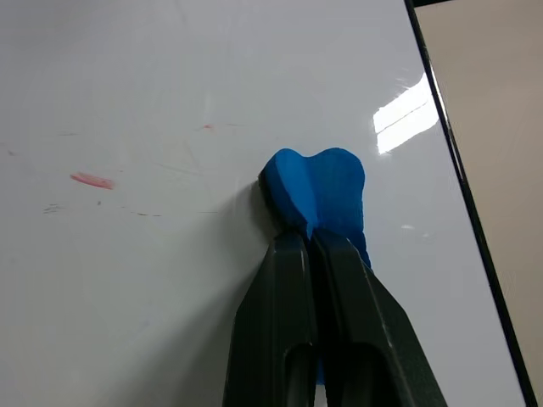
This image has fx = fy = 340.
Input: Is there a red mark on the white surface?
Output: Yes, there is a short red smear on it.
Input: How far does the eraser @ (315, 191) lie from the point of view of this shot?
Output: About 0.103 m
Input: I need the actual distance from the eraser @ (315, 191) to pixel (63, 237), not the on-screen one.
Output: About 0.073 m
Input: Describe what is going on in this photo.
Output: A dark gripper is holding a blue object against a glossy white surface that looks like a whiteboard. The surface has a few faint marks and a bright reflection, and it has a black edge. Beyond that edge is a plain beige area.
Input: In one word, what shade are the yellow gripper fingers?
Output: Black
